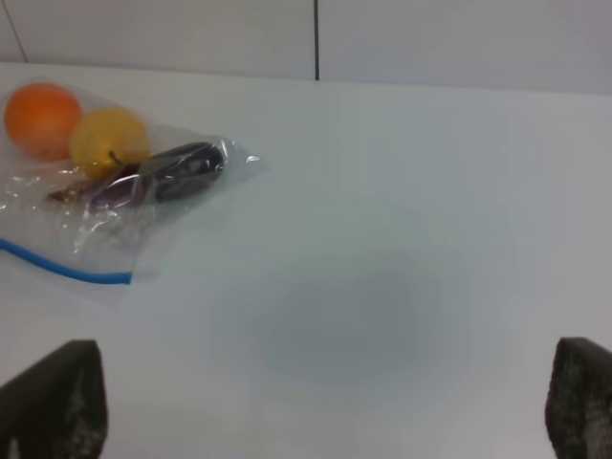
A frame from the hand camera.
> What's the approach-axis offset to the blue strip at <113, 277> from the fingertips?
329 millimetres
> I need to line up with the blue strip at <113, 277>. How far sideways?
left: 161 millimetres
